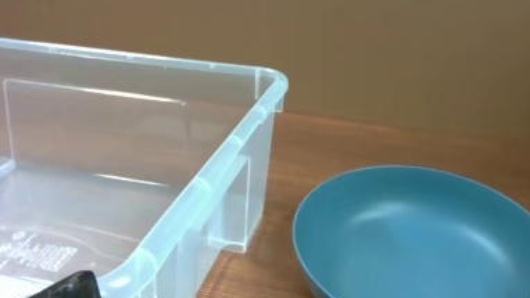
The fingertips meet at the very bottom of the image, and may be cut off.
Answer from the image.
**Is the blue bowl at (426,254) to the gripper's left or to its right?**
right

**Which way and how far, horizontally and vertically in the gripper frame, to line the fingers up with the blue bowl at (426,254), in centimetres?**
right: 8.4cm, down: 19.1cm

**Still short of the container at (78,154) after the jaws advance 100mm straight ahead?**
yep

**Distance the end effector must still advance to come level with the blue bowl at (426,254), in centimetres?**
24.2cm

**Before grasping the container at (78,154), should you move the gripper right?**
nope

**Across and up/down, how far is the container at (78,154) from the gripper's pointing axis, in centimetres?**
left: 26.0cm, down: 14.3cm

